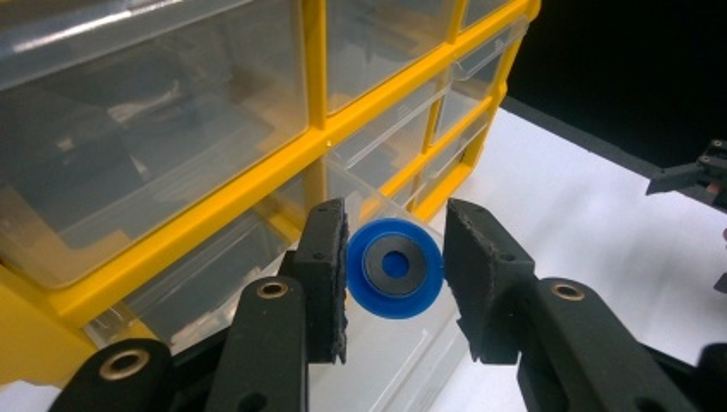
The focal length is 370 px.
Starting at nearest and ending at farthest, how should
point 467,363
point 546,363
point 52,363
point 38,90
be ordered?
point 546,363 < point 38,90 < point 52,363 < point 467,363

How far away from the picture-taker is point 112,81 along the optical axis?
0.320 ft

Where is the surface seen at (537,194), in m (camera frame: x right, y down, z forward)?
(0.215, -0.014, 0.459)

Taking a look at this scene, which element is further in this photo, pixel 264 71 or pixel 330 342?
pixel 264 71

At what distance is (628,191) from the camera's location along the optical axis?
0.471 meters

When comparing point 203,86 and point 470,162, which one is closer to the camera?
point 203,86

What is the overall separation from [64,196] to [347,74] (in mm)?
121

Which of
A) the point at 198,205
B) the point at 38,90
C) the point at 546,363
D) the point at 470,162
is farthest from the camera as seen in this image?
the point at 470,162

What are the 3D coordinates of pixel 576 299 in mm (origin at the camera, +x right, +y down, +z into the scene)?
(38, 17, 66)

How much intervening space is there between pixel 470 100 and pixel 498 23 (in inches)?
3.03

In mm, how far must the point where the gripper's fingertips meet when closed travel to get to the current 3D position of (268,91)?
75

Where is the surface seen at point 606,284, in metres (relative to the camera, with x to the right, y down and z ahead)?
(0.252, 0.081, 0.385)

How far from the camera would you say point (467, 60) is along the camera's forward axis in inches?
10.31

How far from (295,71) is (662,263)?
17.84 inches

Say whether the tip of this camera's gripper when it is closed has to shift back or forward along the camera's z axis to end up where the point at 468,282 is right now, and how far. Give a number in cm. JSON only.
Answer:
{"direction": "back", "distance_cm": 3.0}

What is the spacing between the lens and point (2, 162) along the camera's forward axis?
0.088m

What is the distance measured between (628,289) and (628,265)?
0.032 meters

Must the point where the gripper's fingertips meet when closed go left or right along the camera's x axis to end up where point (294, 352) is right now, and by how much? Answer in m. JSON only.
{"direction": "left", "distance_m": 0.020}

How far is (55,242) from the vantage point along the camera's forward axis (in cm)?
10.8

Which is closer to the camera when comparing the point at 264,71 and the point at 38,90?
the point at 38,90

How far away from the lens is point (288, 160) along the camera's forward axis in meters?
0.166

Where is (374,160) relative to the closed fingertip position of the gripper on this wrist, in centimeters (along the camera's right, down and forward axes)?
(-0.2, -3.8, 13.5)

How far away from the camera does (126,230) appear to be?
124mm

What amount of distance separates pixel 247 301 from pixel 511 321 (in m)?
0.052

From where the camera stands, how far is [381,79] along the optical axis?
0.202 metres

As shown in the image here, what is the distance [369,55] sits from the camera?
182mm

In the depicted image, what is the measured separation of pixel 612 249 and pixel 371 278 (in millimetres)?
429
